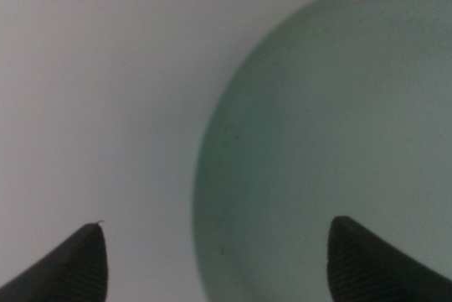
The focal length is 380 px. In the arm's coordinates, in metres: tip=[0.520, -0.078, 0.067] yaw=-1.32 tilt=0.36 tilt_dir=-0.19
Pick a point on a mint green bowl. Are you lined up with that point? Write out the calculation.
Mint green bowl: at (340, 135)
Where the gripper would land: (196, 214)
Offset right in the picture: about 0.068 m
Offset up in the picture: about 0.034 m
Picture right, in the arm's axes = (cos(yaw), sin(yaw)) = (cos(-1.32), sin(-1.32)) = (0.248, -0.969)
Picture up, in the arm's axes = (-sin(yaw), cos(yaw)) = (0.969, 0.248)
Move = offset right * picture right + offset up * picture up = 0.068 * (0.248, -0.969) + 0.034 * (0.969, 0.248) = (0.050, -0.057) m
New position = tip + move = (0.520, -0.078) + (0.050, -0.057) = (0.570, -0.135) m
Length of the move = sqrt(0.050^2 + (-0.057)^2) = 0.076 m
Lined up (within 0.02 m)? 0.076 >= 0.02, so no
